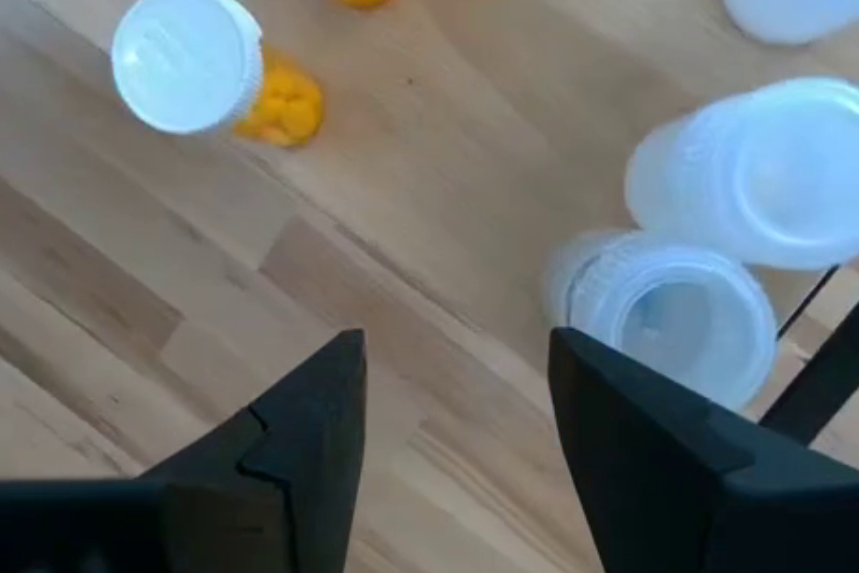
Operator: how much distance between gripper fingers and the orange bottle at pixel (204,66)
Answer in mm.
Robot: 69 mm
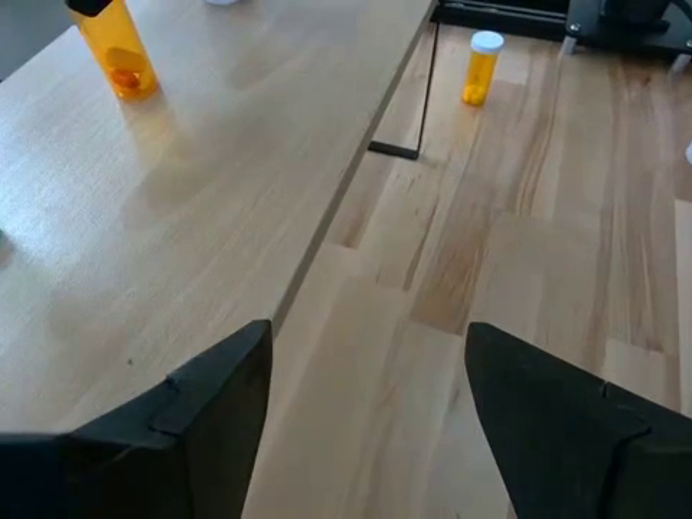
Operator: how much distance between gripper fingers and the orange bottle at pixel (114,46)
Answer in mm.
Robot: 197 mm
